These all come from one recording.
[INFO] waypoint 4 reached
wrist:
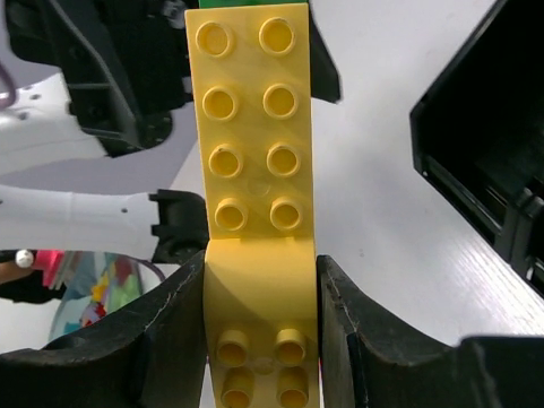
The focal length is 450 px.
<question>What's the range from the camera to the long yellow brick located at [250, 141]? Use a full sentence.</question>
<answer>The depth of the long yellow brick located at [250, 141] is 12.3cm.</answer>
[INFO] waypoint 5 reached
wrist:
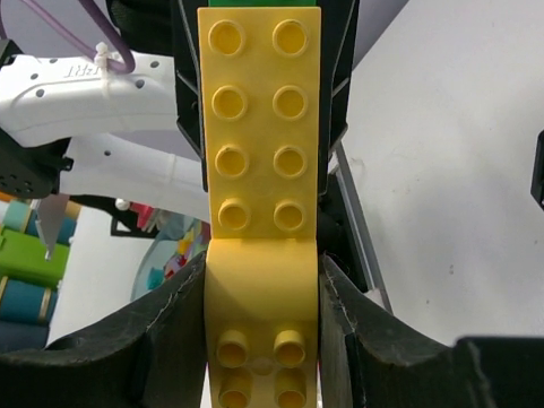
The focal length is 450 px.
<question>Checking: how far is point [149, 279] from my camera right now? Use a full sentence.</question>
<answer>The distance from the camera to point [149, 279] comes out to 107.5cm.</answer>
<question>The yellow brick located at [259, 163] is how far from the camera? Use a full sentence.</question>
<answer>Measured from the camera, the yellow brick located at [259, 163] is 12.2cm away.</answer>
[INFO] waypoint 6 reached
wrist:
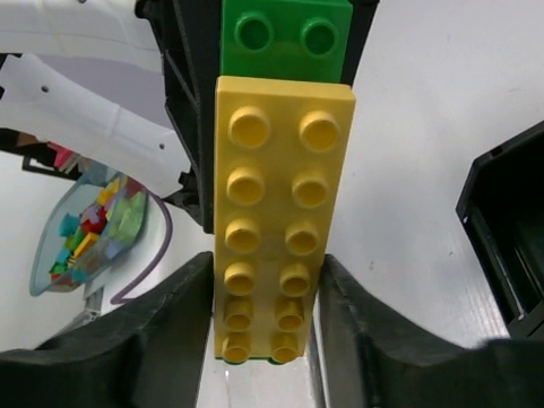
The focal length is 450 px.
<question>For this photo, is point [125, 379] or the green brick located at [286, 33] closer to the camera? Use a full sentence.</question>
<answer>Between point [125, 379] and the green brick located at [286, 33], the one more in the foreground is point [125, 379].</answer>
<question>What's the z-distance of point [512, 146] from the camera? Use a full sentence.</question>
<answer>The range from the camera to point [512, 146] is 30.1cm.</answer>
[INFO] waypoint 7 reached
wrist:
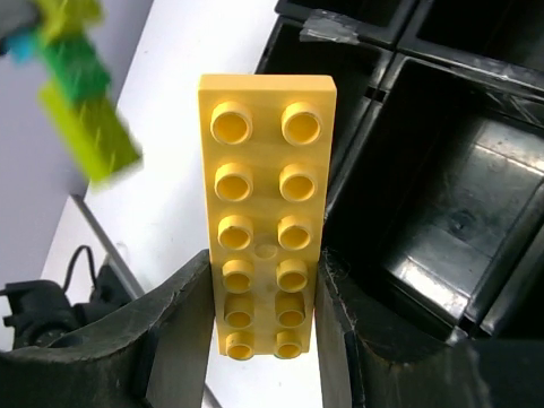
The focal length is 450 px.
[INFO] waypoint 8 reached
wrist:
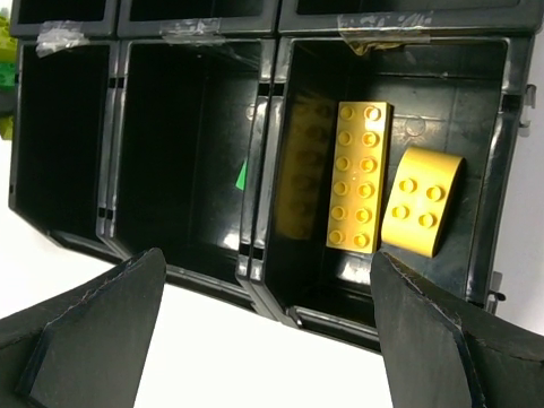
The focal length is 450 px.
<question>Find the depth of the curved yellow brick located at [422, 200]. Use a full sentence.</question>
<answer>The curved yellow brick located at [422, 200] appears at a camera distance of 25.1cm.</answer>
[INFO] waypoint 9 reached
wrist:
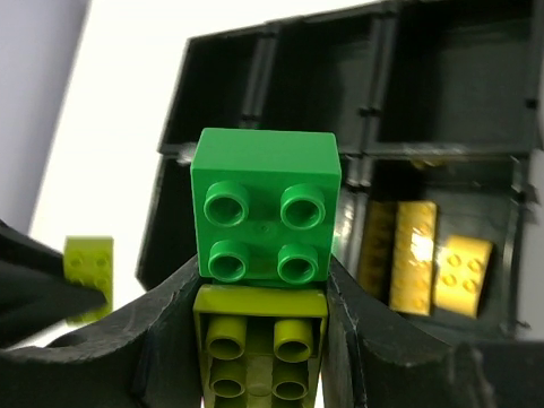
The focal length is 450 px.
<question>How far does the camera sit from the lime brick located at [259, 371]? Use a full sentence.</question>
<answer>The distance between the lens and the lime brick located at [259, 371] is 11.8cm.</answer>
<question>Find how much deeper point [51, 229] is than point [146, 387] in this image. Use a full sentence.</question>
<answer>Compared with point [146, 387], point [51, 229] is farther from the lens by 65.8cm.</answer>
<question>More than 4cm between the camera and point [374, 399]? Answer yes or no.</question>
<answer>Yes.</answer>
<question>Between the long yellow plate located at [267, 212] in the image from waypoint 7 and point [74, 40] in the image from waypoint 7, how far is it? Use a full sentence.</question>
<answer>Taking depth into account, point [74, 40] in the image from waypoint 7 and the long yellow plate located at [267, 212] in the image from waypoint 7 are 19.4cm apart.</answer>
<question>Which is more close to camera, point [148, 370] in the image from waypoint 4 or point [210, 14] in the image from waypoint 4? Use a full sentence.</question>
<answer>Point [148, 370] in the image from waypoint 4 and point [210, 14] in the image from waypoint 4 differ in depth, and the closer of them is point [148, 370] in the image from waypoint 4.</answer>
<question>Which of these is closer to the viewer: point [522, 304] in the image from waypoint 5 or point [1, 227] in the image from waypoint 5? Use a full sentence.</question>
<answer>In the depth comparison of point [522, 304] in the image from waypoint 5 and point [1, 227] in the image from waypoint 5, the closer one is point [522, 304] in the image from waypoint 5.</answer>
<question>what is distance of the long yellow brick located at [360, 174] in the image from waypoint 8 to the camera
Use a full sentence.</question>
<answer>The distance from the camera to the long yellow brick located at [360, 174] in the image from waypoint 8 is 28.2cm.</answer>
